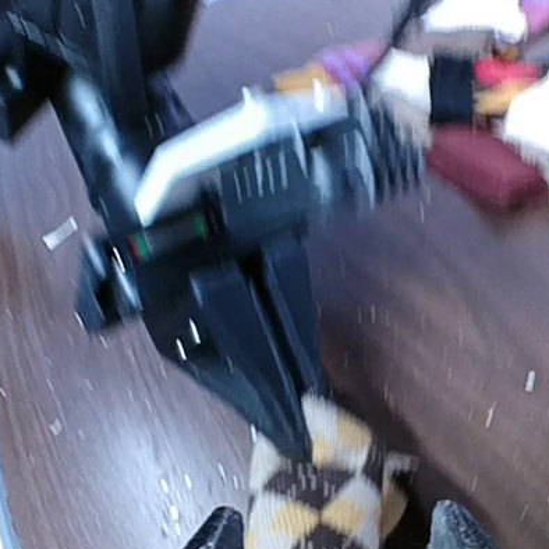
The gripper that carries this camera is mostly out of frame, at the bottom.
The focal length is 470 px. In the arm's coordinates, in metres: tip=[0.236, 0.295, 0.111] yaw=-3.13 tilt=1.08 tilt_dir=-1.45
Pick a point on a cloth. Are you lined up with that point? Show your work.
Cloth: at (321, 519)
Spot straight below the gripper: (371, 547)
Gap right in the picture ~ -0.015 m
Gap up in the picture ~ 0.010 m
Picture right, in the arm's axes = (cos(yaw), sin(yaw)) = (cos(-3.13), sin(-3.13)) = (-1.000, -0.012)
Picture up, in the arm's axes = (-sin(yaw), cos(yaw)) = (0.012, -1.000)
Move = gap right * picture right + gap up * picture up = -0.015 * (-1.000, -0.012) + 0.010 * (0.012, -1.000) = (0.015, -0.010) m
New position = tip + move = (0.236, 0.295) + (0.015, -0.010) = (0.251, 0.285) m
Length of the move = sqrt(0.015**2 + (-0.010)**2) = 0.018 m
Lined up (within 0.02 m)? 0.018 < 0.02, so yes
